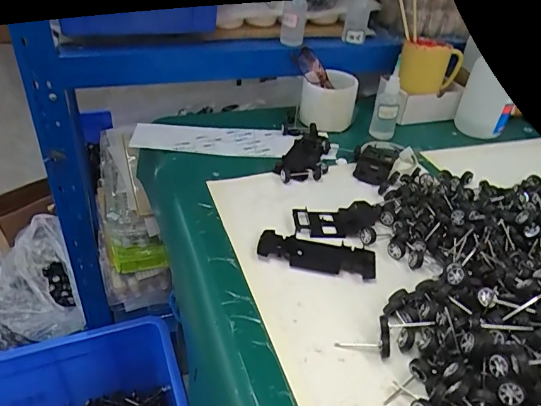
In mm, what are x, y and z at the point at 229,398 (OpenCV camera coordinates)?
(-34, 159, 358)

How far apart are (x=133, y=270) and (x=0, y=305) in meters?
0.363

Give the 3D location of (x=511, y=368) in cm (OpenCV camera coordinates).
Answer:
(18.0, 12.3, 32.8)

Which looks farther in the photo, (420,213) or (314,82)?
(314,82)

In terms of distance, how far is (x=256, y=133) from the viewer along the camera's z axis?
0.683 metres

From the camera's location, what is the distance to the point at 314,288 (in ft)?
1.450

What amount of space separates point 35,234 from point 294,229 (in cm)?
92.9

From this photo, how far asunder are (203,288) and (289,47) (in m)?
0.452

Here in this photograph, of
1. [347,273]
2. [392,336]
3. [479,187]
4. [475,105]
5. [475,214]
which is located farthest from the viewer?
[475,105]

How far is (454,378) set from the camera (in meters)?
0.338

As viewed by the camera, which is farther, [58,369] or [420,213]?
[58,369]

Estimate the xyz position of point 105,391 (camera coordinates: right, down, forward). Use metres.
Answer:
(-0.367, 0.419, 0.979)

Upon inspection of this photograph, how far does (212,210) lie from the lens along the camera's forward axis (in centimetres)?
52.4

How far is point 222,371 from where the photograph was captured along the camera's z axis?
38.5 cm

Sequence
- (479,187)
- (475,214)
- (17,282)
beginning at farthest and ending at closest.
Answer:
(17,282) > (479,187) > (475,214)

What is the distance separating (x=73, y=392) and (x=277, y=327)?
2.494ft

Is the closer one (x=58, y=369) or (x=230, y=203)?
(x=230, y=203)

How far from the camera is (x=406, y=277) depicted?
0.464 meters

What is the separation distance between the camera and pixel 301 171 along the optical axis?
0.596m

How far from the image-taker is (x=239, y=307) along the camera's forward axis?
41.1cm

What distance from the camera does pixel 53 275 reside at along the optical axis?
1.144 metres

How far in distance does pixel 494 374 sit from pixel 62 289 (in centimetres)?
105.9

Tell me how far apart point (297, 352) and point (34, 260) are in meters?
1.025
